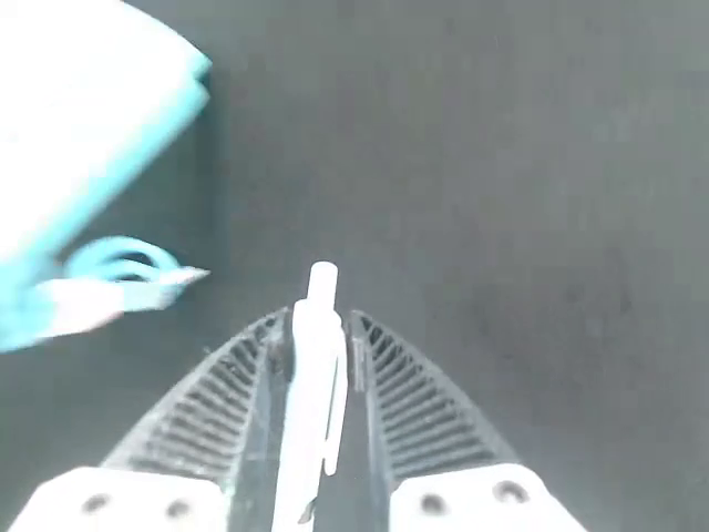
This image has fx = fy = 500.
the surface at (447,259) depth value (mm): 279
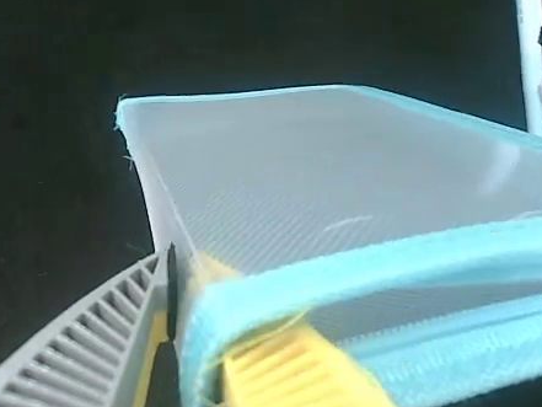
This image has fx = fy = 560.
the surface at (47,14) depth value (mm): 306
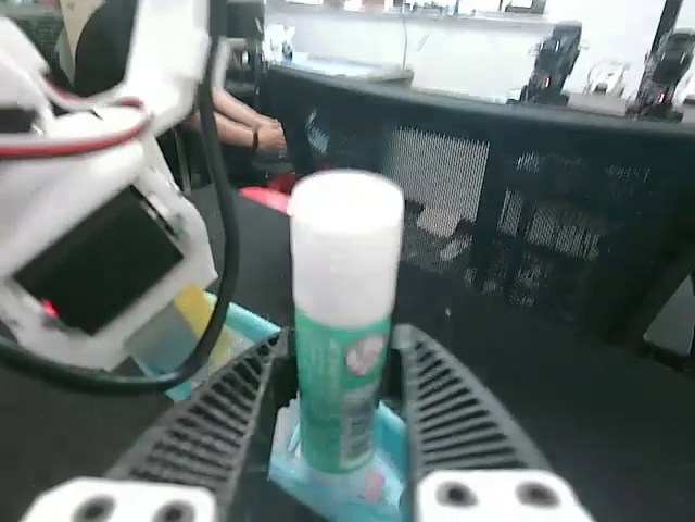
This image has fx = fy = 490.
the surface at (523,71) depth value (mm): 2175
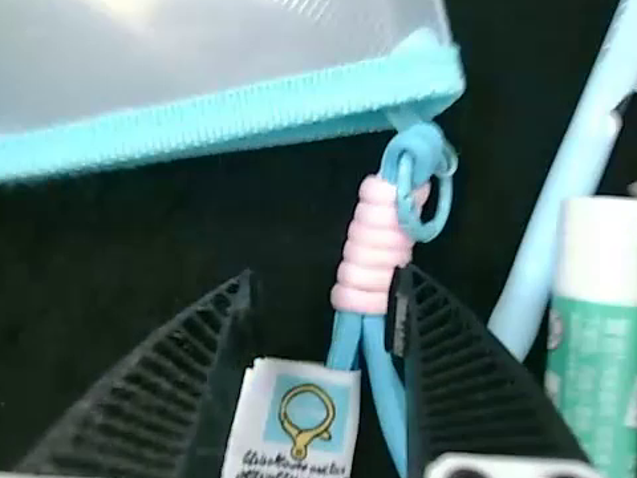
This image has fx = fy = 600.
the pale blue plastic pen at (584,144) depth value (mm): 149
